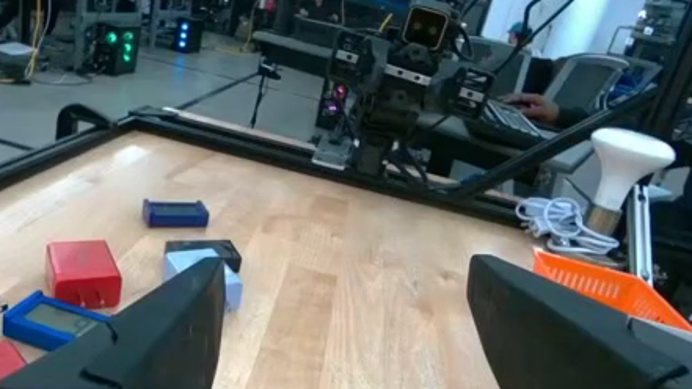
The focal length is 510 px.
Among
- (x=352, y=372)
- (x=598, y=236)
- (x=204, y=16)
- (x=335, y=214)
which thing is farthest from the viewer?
(x=204, y=16)

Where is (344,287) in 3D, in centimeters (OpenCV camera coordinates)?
(-0.3, 8.8, 48.2)

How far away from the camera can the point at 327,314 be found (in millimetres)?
433

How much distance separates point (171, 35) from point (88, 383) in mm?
5252

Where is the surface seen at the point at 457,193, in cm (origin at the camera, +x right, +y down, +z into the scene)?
(16.3, -0.1, 77.7)

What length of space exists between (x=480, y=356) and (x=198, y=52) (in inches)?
199.88

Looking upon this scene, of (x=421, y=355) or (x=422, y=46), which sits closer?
(x=421, y=355)

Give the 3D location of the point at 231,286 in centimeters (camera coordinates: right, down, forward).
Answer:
(-9.0, 7.1, 39.0)

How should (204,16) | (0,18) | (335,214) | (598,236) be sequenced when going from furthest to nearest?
1. (204,16)
2. (0,18)
3. (598,236)
4. (335,214)

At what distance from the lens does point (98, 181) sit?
1.824 feet

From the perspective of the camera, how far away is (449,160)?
42.66 inches

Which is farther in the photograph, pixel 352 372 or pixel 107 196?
pixel 107 196

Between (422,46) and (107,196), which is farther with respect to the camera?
(422,46)

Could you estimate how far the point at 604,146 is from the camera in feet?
2.18

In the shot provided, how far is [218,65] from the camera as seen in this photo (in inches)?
182.31

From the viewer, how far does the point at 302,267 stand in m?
0.50

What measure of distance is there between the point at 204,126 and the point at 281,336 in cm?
51.0

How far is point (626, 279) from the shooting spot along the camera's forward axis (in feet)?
1.72

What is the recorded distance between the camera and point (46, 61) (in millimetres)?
4090

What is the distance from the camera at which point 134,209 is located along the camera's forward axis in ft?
1.70

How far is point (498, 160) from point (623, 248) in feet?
1.05

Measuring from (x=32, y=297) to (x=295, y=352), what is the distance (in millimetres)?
189
